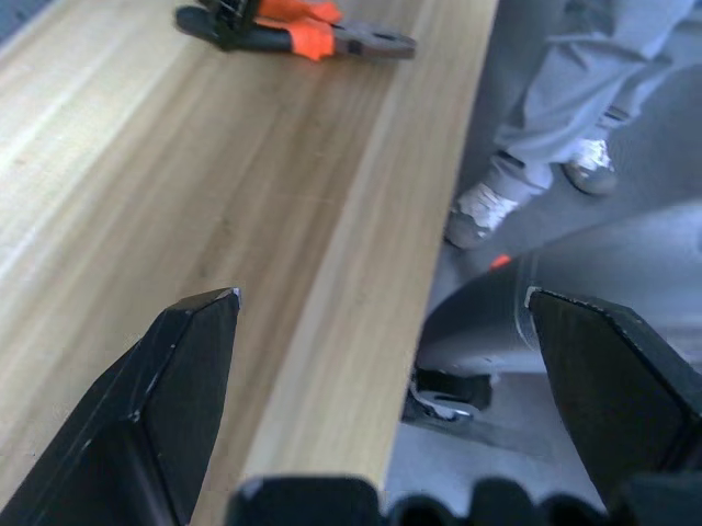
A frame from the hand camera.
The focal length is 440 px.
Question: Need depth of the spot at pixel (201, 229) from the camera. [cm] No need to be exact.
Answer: 23 centimeters.

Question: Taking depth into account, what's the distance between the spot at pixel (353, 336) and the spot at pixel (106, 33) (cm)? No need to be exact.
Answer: 25 centimeters.

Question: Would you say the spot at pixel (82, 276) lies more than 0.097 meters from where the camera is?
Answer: Yes.

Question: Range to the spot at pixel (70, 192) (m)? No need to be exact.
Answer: 0.22 meters.

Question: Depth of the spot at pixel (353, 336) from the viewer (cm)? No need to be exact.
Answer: 22 centimeters.

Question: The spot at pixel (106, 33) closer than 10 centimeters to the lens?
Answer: No.

